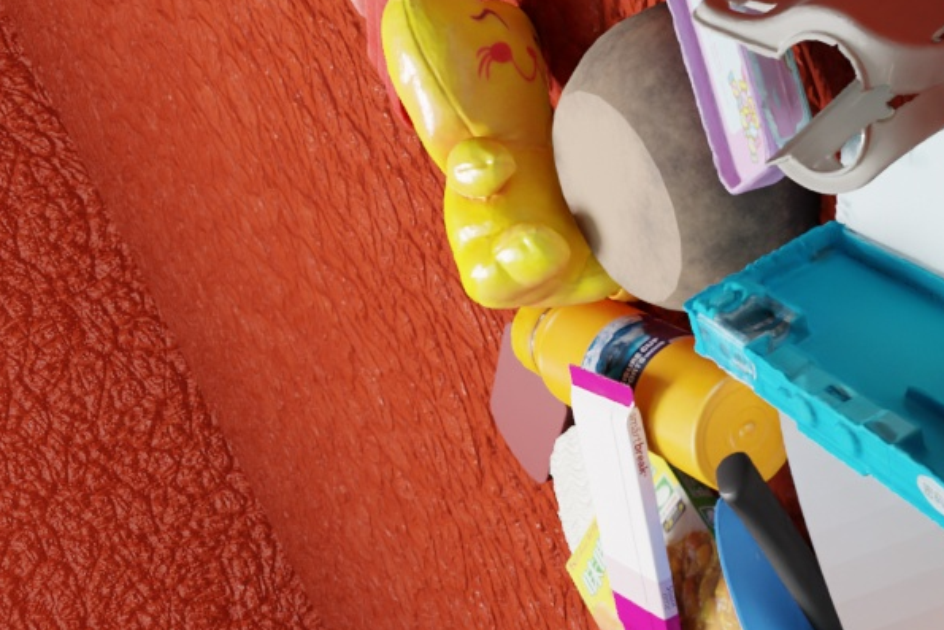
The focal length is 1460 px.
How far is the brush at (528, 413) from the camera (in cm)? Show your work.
Opposite edges: (506, 325), (542, 482)
True span parallel to the image plane ≈ 12.2 cm
Span in pixels = √((542 - 506)² + (482 - 325)²) = 161 px
Distance = focal length × true span / span in pixels = 1460 × 12.2 / 161 = 110.6 cm
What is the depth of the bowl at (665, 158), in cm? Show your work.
Opposite edges: (596, 38), (767, 254)
True span parallel to the image plane ≈ 14.4 cm
Span in pixels = √((767 - 596)² + (254 - 38)²) = 275 px
Distance = focal length × true span / span in pixels = 1460 × 14.4 / 275 = 76.5 cm
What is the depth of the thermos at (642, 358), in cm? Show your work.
Opposite edges: (517, 311), (784, 462)
True span parallel to the image plane ≈ 19.2 cm
Span in pixels = √((784 - 517)² + (462 - 311)²) = 307 px
Distance = focal length × true span / span in pixels = 1460 × 19.2 / 307 = 91.3 cm
